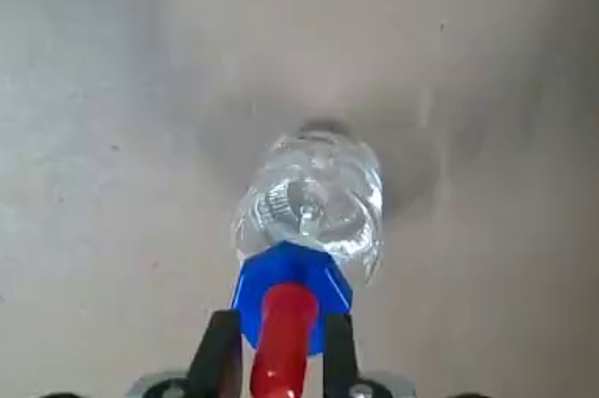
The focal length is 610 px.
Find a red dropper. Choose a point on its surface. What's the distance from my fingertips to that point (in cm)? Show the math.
Where the fingertips would meet: pixel (284, 342), depth: about 15.6 cm
Red dropper: pixel (278, 365), depth: about 14.6 cm
Ahead = object depth - fingertip depth = 14.6 - 15.6 = -1.0 cm
Right of the fingertips: about -0.1 cm
Down from the fingertips: about 0.2 cm
Total distance = sqrt(ahead^2 + right^2 + down^2) = sqrt((-1.0)^2 + (-0.1)^2 + 0.2^2) = 1.0 cm
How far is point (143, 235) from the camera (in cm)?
29.4
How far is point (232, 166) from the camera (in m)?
0.278
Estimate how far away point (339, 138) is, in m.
0.262
